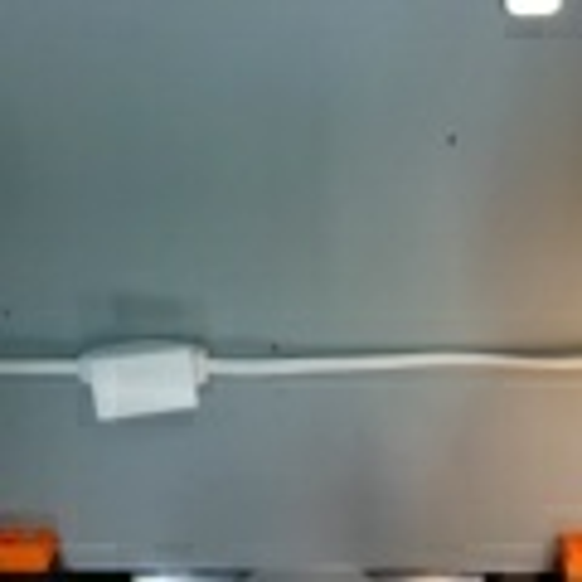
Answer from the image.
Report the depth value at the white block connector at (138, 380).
About 324 mm.
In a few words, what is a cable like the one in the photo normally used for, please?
Carrying power or data
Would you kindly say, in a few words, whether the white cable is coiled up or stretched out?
Stretched out, nearly straight
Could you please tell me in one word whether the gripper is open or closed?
Open
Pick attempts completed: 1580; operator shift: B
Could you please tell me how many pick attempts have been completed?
1580 pick attempts have been completed.
